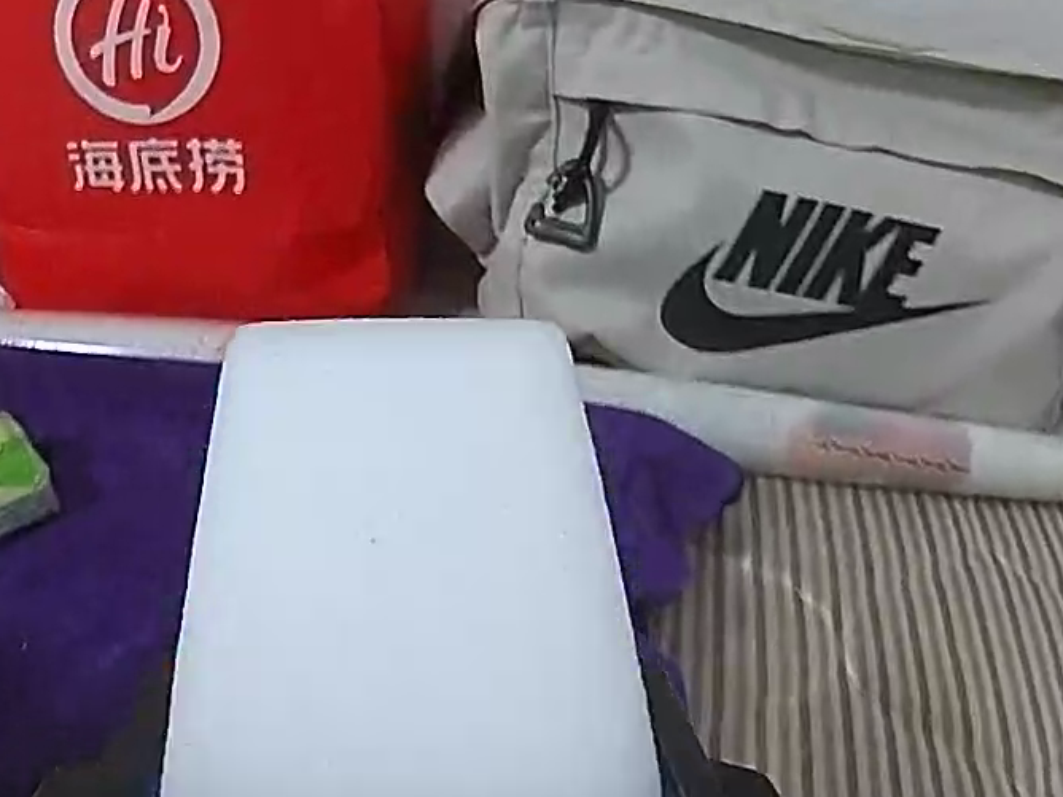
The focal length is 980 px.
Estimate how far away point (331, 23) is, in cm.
39.5
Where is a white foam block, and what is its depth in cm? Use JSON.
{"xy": [409, 729], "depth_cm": 9.3}
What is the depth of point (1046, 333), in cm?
36.5
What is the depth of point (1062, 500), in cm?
37.6
